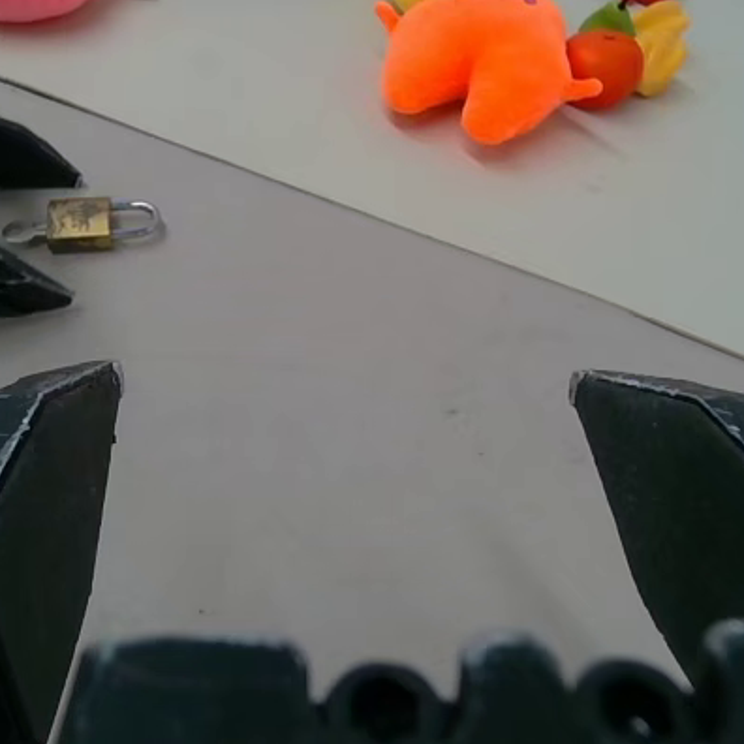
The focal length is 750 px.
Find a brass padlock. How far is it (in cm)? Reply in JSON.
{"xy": [83, 224], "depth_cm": 27.6}
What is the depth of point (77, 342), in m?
0.246
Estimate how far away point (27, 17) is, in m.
0.378
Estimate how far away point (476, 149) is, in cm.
34.2
